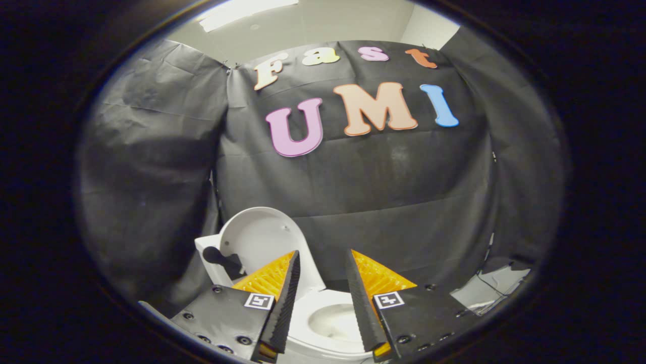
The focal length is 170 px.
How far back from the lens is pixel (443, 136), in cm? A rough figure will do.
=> Relative to the camera, pixel (443, 136) sits at a depth of 56 centimeters.
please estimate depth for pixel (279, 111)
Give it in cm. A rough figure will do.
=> Pixel (279, 111) appears at a camera distance of 72 centimeters.
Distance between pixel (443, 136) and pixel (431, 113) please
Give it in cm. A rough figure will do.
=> A straight line from pixel (443, 136) to pixel (431, 113) would be 13 centimeters long.
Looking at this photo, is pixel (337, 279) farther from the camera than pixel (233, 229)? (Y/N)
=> Y.
